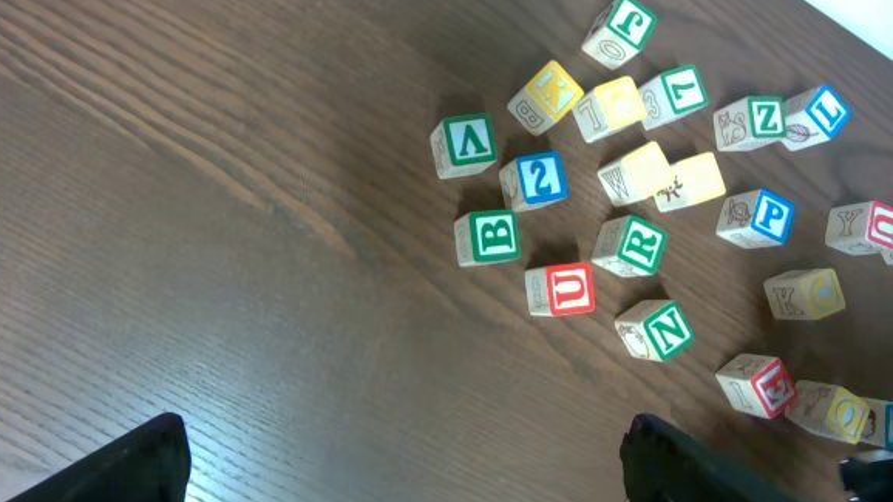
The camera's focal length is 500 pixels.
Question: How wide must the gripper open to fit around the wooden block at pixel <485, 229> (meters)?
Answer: 0.037 meters

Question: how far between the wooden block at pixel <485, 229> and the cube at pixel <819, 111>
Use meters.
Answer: 0.266 meters

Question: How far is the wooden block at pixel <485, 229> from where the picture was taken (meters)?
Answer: 0.297 meters

